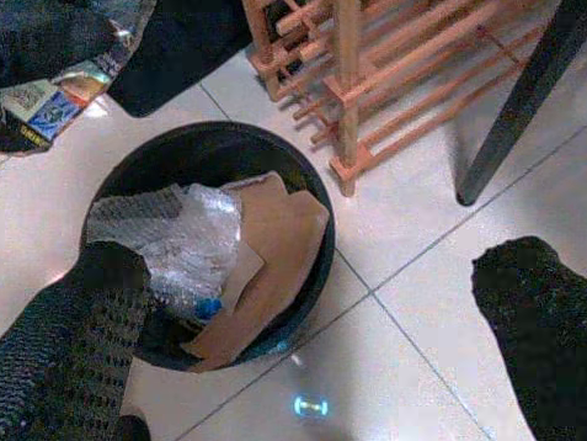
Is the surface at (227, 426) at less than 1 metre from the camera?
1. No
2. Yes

2

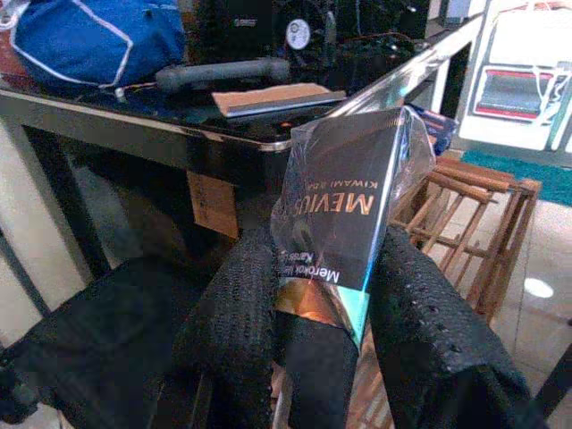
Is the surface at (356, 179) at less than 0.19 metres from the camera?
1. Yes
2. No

1

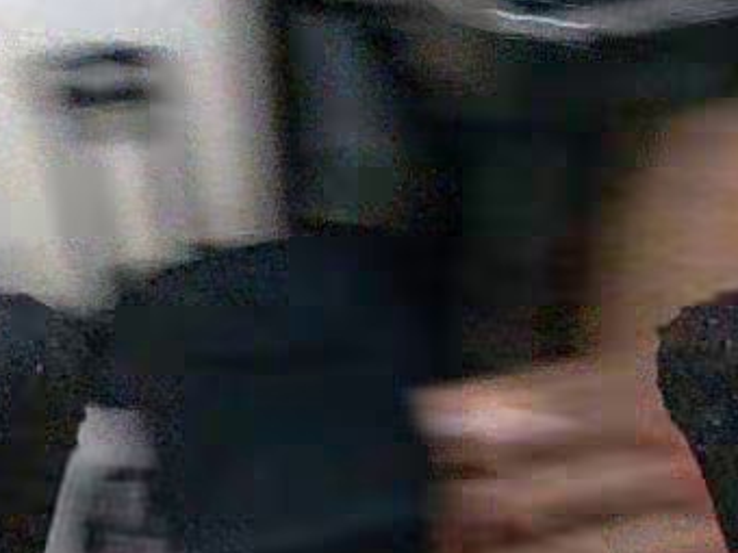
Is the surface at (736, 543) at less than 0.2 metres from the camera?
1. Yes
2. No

1

